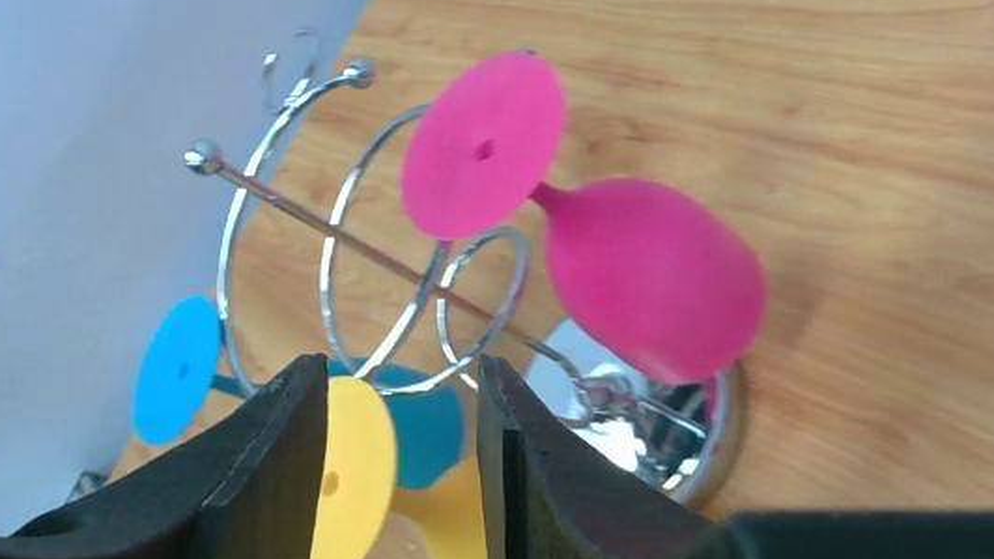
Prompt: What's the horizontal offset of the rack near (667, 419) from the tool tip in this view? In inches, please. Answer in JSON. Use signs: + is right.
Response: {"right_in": 5.3}

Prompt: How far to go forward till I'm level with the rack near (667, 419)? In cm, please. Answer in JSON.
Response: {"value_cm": 14.1}

